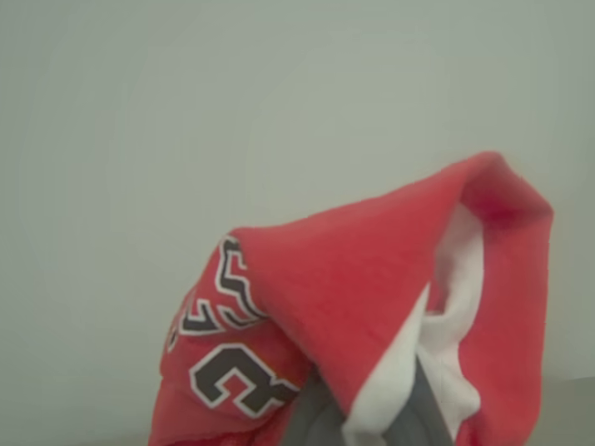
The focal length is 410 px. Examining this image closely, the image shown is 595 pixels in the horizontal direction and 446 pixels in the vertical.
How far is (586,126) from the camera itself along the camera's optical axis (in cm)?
50.9

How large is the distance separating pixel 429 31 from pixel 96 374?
0.533 metres

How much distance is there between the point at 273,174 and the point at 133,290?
20.0 cm

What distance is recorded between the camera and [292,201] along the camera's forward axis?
484mm

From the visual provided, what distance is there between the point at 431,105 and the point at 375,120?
6.8cm

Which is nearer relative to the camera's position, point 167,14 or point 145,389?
point 167,14

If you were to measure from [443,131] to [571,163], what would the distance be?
0.670 ft

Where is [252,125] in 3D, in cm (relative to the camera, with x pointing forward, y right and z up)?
(45.3, -4.5, 9.9)

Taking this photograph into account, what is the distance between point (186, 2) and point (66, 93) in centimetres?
13.1

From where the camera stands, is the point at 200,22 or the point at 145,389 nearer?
the point at 200,22

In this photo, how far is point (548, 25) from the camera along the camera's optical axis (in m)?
0.454

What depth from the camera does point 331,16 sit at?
16.99 inches

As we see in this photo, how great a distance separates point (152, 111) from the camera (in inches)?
16.69

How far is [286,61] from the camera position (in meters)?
0.439

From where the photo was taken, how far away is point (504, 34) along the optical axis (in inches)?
18.03

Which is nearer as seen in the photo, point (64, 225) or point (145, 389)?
point (64, 225)

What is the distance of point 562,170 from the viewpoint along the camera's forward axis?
1.728 feet

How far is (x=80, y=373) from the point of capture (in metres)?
0.483

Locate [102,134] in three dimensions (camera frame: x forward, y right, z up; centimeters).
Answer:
(41.9, -17.7, 7.9)

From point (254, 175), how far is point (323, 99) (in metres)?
0.110

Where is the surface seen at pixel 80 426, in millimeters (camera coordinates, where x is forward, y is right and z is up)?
(503, -263, -246)
